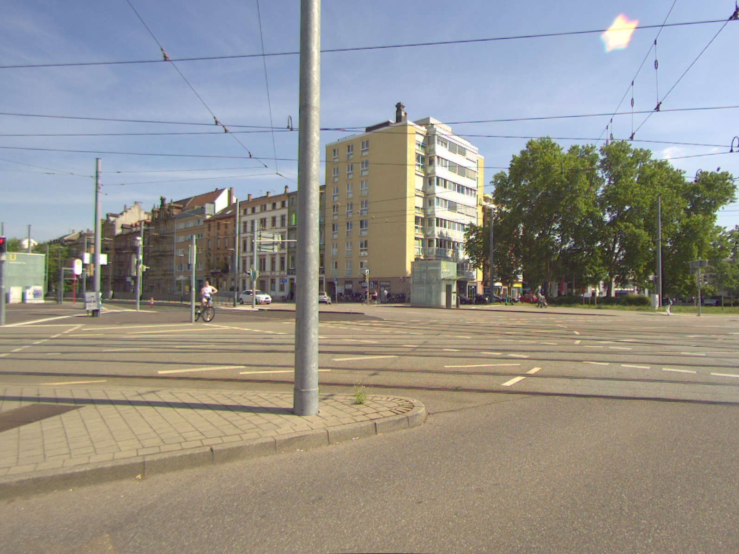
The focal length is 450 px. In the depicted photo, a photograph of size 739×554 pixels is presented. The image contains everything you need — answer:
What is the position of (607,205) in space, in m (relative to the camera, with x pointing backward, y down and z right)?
(-51.74, -7.93, 27.54)

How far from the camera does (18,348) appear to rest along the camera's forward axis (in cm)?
1018

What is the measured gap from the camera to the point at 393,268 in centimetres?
5970

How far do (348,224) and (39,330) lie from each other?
52865 millimetres

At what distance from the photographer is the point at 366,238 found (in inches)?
2479

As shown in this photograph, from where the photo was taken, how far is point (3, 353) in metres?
9.43

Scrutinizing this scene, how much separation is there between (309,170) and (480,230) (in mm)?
54146

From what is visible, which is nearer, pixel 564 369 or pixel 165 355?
pixel 564 369

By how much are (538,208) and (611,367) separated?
4944cm

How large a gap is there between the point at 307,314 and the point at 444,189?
200 feet

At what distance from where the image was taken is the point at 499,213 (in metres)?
58.2

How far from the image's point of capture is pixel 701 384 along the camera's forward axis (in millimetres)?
6591

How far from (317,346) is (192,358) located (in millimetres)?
2841

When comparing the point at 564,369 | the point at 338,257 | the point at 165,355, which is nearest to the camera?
the point at 564,369

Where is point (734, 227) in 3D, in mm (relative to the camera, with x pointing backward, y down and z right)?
(-55676, -6009, 45880)

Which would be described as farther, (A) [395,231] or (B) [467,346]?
(A) [395,231]

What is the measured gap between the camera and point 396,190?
5961cm

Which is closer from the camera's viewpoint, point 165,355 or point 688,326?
point 165,355

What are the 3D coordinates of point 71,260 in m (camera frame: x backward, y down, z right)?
(-36.34, -1.26, -23.25)

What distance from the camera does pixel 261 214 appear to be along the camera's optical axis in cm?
7998

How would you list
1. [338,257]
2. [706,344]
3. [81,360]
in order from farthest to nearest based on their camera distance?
[338,257]
[706,344]
[81,360]

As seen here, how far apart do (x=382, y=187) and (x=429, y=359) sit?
54.1 meters

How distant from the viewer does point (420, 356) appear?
9393 mm
